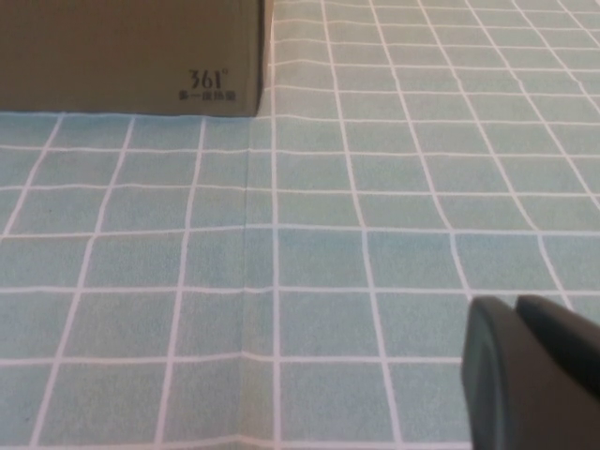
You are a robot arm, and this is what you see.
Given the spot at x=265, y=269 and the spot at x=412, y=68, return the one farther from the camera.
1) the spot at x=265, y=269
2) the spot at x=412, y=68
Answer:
2
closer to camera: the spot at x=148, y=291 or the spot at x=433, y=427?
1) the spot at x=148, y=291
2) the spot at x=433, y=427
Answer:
2
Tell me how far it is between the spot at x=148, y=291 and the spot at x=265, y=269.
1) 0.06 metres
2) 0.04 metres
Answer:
1
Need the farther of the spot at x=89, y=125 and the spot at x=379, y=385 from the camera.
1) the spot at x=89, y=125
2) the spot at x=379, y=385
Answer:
1
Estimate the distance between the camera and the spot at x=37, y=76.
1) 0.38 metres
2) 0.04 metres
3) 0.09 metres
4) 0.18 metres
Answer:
1
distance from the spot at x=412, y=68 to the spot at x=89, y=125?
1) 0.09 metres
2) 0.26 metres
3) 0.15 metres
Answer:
2
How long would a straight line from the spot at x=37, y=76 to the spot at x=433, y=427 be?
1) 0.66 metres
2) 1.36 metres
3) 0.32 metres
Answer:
3
